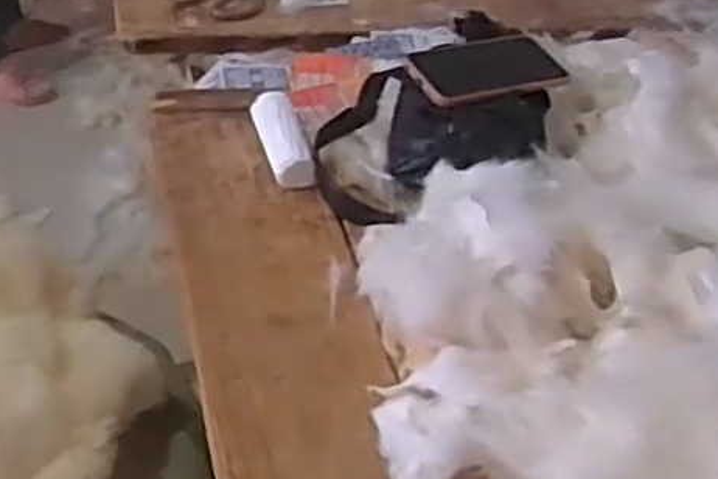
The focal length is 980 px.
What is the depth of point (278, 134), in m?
0.966
